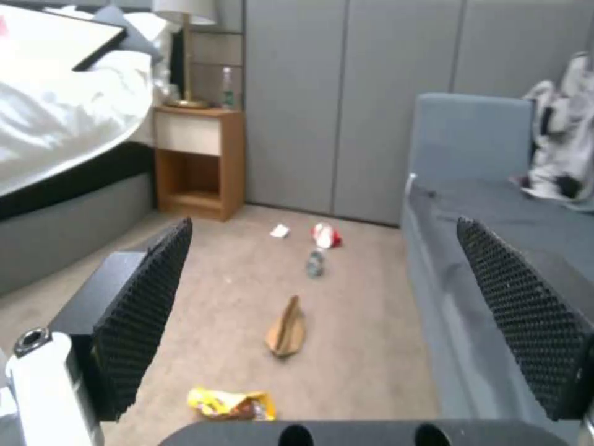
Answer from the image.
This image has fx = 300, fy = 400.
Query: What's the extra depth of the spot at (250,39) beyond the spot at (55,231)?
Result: 0.57 m.
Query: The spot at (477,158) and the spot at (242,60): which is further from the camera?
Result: The spot at (242,60).
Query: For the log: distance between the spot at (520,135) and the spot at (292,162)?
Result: 1.10 m.
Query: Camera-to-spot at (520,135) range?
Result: 1.32 m.
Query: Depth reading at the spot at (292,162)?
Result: 1.76 m.
